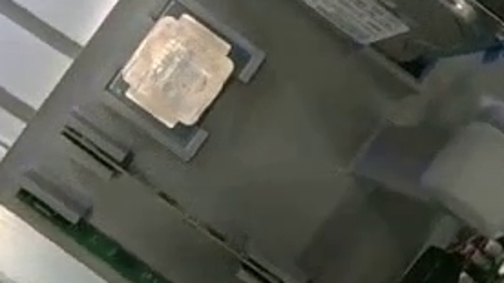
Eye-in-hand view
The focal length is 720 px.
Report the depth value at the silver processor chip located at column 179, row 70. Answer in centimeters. 34.4
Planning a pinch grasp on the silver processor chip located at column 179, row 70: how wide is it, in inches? 1.7
